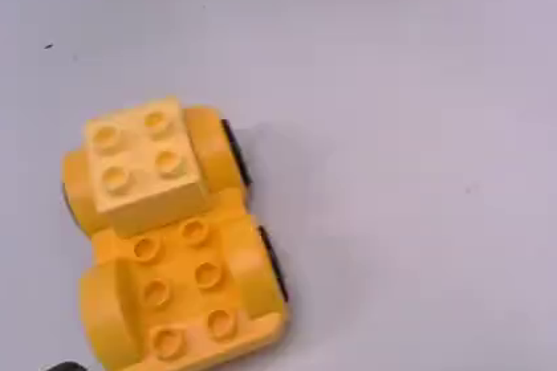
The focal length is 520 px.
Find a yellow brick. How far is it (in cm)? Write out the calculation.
Location: (145, 176)
Endpoints: (123, 109), (159, 226)
Size in pixels = √((159 - 123)² + (226 - 109)²) = 122 px
True size ≈ 4.1 cm
Depth = focal length · true size / size in pixels = 520 · 4.1 / 122 = 17.5 cm
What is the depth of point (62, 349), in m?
0.174
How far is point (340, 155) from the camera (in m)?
0.210
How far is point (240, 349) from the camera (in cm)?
15.5
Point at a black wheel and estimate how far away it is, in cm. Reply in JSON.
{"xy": [227, 127], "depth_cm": 18.8}
